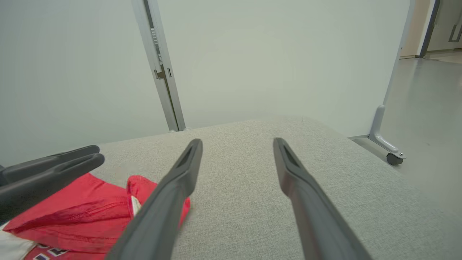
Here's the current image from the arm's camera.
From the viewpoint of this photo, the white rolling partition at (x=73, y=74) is 24.8 in away.
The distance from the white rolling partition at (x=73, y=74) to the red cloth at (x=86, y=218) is 25.4 in.
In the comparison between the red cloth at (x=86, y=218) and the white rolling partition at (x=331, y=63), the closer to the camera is the red cloth.
